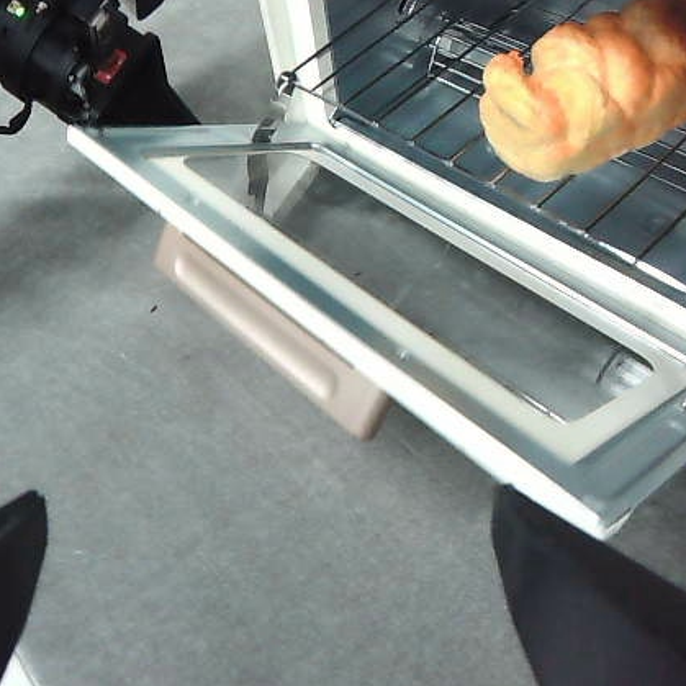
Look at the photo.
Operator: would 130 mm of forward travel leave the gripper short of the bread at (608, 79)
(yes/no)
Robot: Yes.
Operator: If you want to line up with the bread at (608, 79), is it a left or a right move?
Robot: Easy: right.
